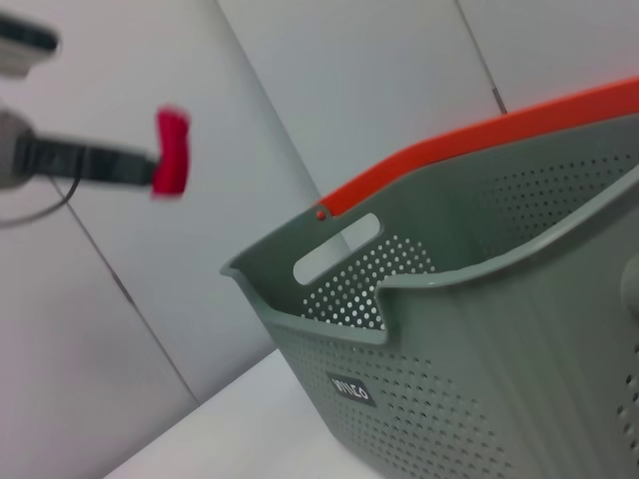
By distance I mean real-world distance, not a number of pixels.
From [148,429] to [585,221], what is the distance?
0.710 m

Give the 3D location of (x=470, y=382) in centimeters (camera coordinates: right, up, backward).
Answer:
(7.0, -6.8, -29.2)

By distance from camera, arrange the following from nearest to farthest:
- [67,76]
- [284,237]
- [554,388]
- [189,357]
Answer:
[554,388] < [284,237] < [67,76] < [189,357]

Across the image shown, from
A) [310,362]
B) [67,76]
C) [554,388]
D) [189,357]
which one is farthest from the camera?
[189,357]

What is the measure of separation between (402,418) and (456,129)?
1.027ft

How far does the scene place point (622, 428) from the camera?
28.3cm

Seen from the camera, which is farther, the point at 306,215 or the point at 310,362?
the point at 306,215

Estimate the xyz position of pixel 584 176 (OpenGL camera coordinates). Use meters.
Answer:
(0.207, 0.053, -0.488)

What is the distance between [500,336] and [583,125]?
0.889 feet

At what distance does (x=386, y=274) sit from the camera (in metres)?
0.631

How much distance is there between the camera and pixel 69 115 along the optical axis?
2.477ft

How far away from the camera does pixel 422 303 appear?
27.8cm

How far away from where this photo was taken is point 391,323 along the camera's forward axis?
30.5 cm

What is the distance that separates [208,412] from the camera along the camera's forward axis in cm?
78.1

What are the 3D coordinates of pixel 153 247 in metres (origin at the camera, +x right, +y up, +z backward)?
(-0.230, -0.008, -0.809)

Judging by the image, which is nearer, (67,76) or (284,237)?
(284,237)

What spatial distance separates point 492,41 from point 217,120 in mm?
427

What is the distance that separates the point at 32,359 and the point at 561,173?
25.26 inches

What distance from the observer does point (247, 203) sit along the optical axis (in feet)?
2.800

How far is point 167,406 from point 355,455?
0.392 m

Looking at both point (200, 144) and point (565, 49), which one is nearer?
point (565, 49)

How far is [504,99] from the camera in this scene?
0.530m

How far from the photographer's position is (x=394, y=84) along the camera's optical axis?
631 millimetres
